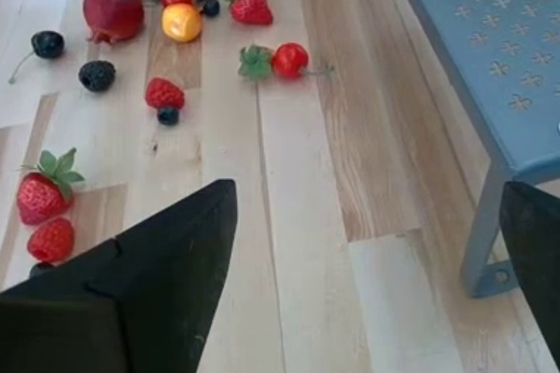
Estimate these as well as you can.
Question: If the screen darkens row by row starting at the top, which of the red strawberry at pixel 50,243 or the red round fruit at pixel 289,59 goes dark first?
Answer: the red round fruit

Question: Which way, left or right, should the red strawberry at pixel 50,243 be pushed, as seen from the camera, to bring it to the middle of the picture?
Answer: right

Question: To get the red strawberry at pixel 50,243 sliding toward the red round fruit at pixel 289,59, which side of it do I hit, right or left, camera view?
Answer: left

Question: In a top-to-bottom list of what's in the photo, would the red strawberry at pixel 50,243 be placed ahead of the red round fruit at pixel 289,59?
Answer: no

